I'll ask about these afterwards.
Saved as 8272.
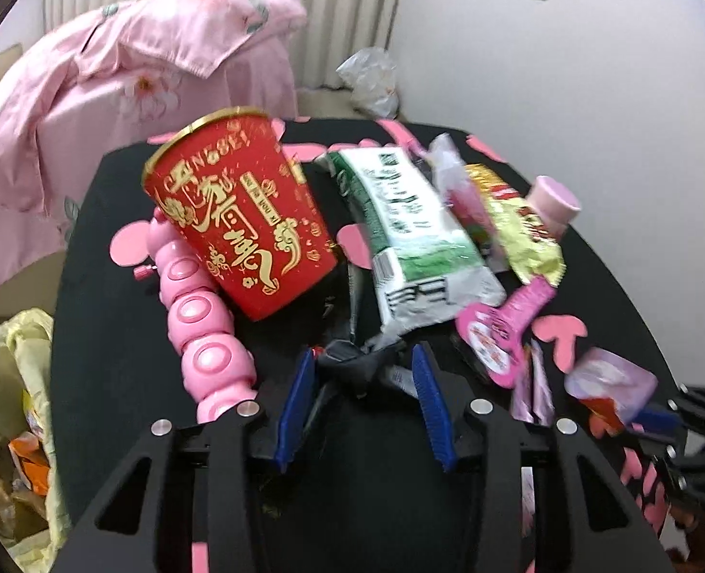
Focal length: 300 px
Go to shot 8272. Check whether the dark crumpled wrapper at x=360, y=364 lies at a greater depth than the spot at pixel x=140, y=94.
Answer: no
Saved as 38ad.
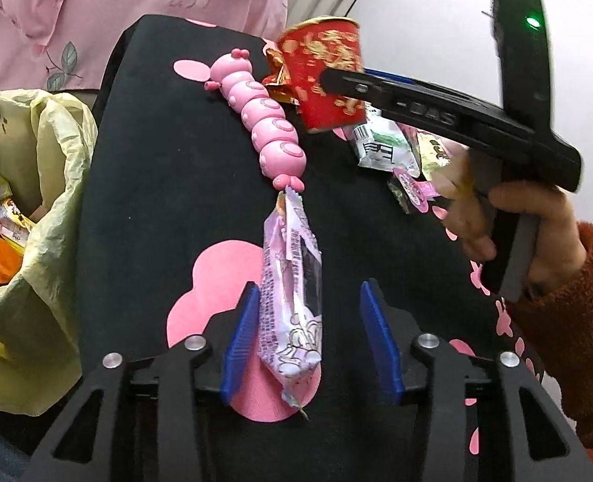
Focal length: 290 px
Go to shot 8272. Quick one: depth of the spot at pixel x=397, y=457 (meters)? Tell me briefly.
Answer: It's roughly 0.120 m from the lens.
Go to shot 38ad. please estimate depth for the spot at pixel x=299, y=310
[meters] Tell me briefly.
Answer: It's about 0.104 m away.
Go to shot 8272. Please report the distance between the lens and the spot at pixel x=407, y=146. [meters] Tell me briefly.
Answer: It's 0.317 m away.
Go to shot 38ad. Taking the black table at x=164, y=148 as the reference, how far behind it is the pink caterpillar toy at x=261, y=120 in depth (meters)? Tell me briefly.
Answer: Roughly 0.028 m.
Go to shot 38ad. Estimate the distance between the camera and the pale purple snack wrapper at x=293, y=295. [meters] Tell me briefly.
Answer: 0.107 m.
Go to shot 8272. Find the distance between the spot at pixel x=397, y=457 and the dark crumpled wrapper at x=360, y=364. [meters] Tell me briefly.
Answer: Roughly 0.049 m in a straight line.
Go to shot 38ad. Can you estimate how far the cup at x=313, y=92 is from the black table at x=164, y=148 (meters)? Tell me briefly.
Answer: About 0.112 m, straight-line.
